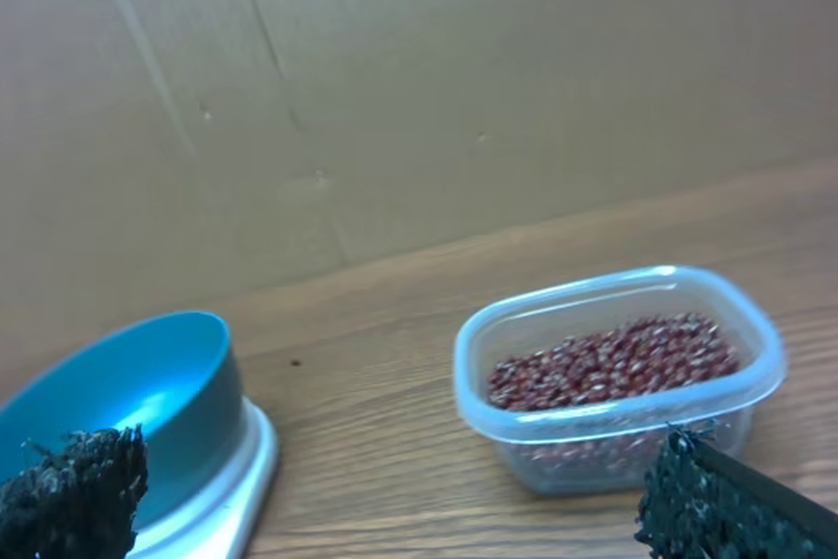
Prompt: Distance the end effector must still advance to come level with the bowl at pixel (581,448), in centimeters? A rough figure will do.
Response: 12 cm

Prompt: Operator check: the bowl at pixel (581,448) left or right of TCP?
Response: right

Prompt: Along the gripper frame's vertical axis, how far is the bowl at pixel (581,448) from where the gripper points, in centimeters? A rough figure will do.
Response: 11 cm down

